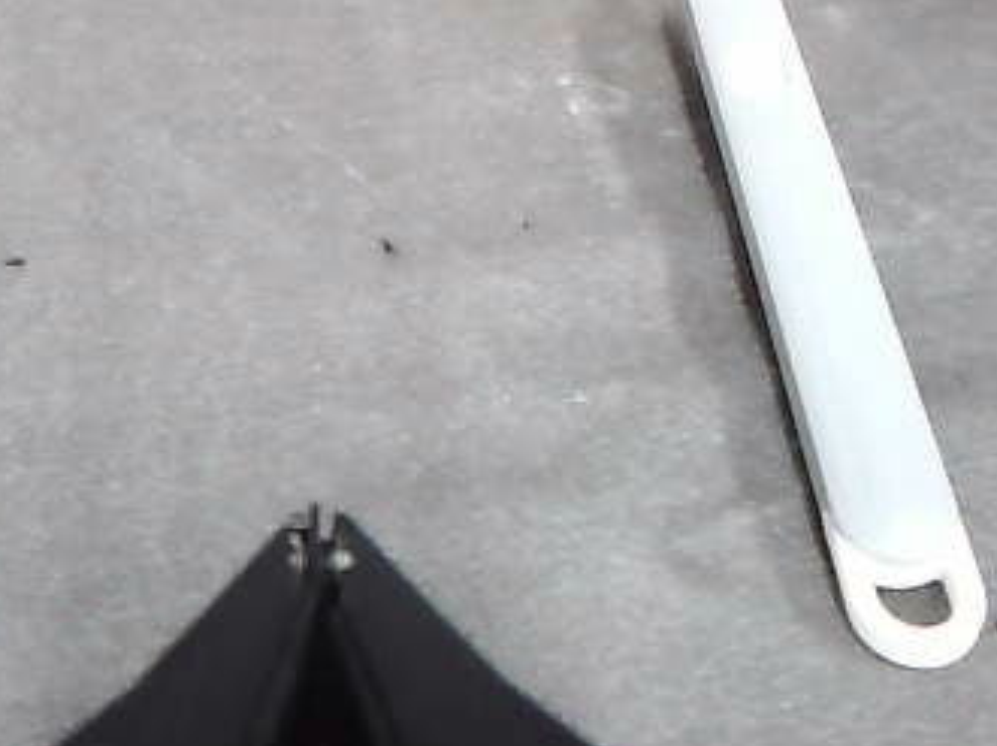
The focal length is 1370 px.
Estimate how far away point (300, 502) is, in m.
0.226
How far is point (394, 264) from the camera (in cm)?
26.7
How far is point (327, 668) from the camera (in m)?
0.111
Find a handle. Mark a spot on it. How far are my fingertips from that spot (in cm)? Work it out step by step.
Where the fingertips would meet: pixel (318, 562), depth ≈ 13.3 cm
Handle: pixel (889, 517), depth ≈ 21.1 cm
Forward = object depth − fingertip depth = 21.1 − 13.3 = 7.8 cm
Right of the fingertips ≈ 8.7 cm
Down from the fingertips ≈ 0.9 cm
Distance = √(forward² + right² + down²) = √(7.8² + 8.7² + 0.9²) = 11.7 cm
